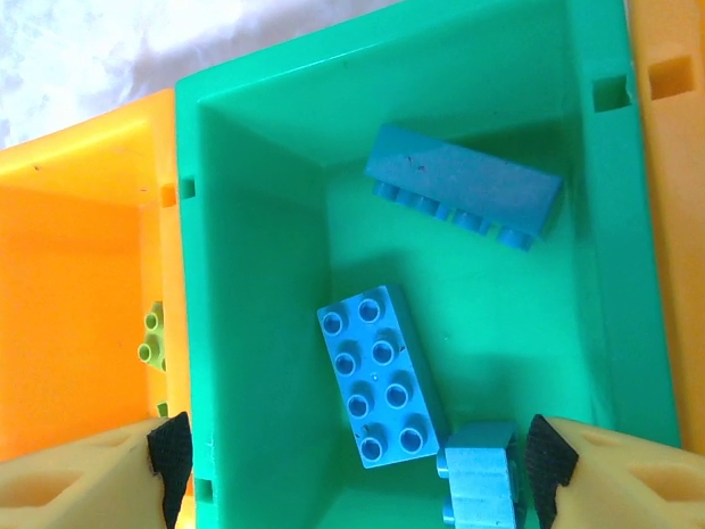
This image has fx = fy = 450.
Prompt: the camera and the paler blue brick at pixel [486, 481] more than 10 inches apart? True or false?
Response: false

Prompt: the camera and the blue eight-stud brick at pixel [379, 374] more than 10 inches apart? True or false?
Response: false

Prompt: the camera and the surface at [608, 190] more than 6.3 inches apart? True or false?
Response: false

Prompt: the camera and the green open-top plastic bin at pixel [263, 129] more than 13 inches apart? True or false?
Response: false

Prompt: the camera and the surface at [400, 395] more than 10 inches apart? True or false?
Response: false

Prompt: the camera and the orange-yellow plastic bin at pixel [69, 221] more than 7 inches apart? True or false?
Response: true

